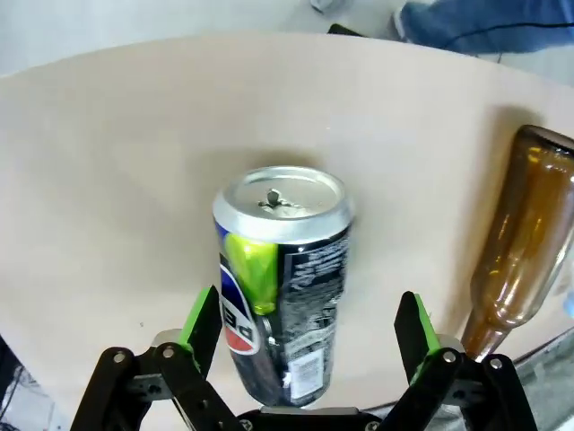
depth to the dark blue can near <287, 270>	107 mm
depth to the bench near <108, 162>	124 mm
depth to the point at <278, 232>	102 mm
depth to the point at <108, 56>	102 mm
depth to the point at <187, 203>	140 mm
